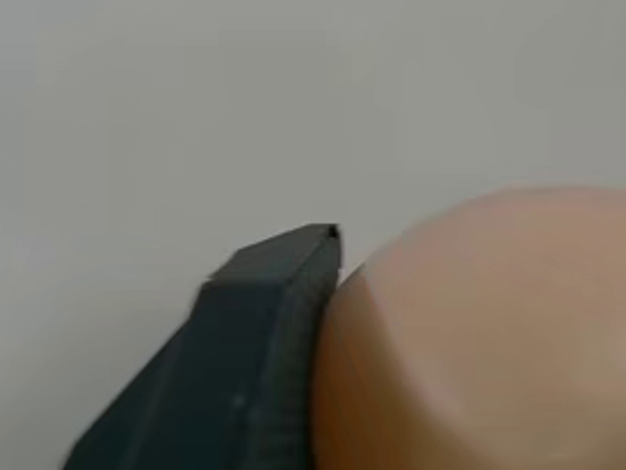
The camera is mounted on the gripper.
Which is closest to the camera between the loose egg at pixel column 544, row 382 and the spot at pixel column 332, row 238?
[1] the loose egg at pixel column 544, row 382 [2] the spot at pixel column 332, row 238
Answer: 1
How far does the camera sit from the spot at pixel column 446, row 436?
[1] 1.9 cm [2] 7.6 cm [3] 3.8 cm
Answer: 2
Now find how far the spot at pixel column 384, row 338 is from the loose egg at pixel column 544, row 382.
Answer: 1.5 cm
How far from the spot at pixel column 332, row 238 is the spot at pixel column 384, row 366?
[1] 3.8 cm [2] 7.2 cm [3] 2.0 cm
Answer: 3
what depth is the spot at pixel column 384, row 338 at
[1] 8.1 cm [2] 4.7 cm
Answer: 1
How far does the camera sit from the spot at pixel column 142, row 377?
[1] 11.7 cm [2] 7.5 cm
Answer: 2
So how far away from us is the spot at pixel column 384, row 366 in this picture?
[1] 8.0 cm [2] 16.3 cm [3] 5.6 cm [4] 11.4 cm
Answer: 1
